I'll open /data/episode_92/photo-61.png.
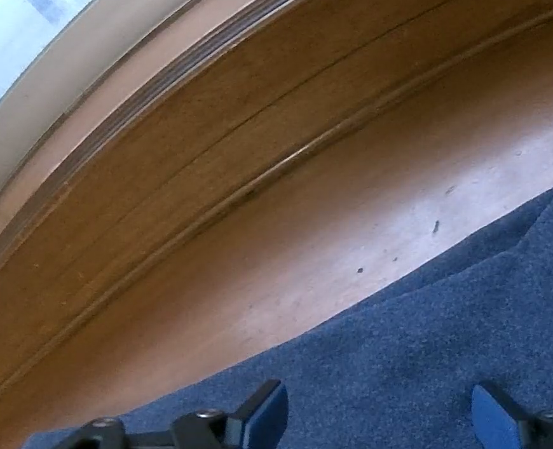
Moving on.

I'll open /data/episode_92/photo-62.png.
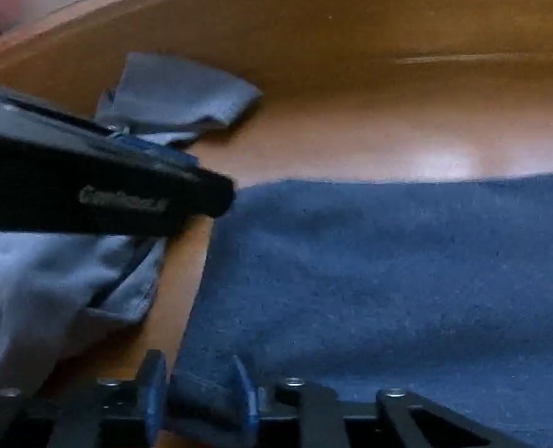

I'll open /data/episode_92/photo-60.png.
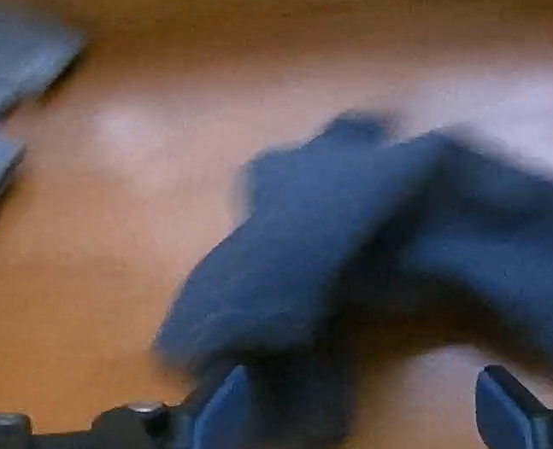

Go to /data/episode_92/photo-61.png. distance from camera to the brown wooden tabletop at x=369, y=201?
23.2 centimeters.
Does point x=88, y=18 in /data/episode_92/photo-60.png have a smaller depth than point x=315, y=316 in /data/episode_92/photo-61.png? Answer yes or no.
No.
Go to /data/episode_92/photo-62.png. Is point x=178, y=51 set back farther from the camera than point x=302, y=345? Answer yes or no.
Yes.
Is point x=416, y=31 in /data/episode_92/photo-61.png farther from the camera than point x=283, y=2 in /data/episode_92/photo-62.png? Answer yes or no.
No.
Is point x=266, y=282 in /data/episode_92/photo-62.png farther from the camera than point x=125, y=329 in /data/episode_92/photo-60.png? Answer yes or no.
No.
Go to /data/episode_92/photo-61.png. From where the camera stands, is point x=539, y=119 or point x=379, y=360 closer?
Point x=379, y=360.
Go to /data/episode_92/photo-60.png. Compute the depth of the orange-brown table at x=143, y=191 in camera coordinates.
31.4 centimeters.
